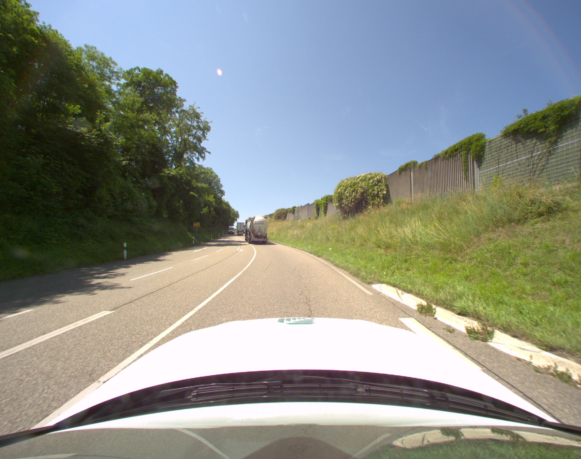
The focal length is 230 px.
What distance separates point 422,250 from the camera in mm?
8851

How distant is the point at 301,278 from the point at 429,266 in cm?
429

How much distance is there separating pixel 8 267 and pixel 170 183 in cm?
2410

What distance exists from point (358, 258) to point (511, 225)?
19.1 feet

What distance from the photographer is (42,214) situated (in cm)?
1319

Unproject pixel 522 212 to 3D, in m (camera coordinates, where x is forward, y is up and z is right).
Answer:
(7.60, 0.57, 7.84)

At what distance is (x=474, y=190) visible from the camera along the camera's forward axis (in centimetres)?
1199

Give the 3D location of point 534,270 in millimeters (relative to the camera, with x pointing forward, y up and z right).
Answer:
(5323, -953, 5795)

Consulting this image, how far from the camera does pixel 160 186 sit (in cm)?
2859

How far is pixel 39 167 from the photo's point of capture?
475 inches

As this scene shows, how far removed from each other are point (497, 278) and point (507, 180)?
5596 mm

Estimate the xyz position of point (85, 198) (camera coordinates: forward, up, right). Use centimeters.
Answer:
(1640, 216, -1457)

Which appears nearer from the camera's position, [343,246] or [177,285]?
[177,285]

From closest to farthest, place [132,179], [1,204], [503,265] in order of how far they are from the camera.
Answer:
[503,265]
[1,204]
[132,179]

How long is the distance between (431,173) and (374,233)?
612cm

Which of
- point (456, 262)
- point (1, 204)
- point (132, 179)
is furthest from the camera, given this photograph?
point (132, 179)

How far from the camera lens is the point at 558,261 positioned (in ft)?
17.1

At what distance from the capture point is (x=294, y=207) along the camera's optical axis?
56.2 meters

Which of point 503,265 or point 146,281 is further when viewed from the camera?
point 146,281

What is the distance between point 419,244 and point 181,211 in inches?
1220

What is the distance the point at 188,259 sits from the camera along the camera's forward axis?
540 inches

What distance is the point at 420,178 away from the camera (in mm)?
16094

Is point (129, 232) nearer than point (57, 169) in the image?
No
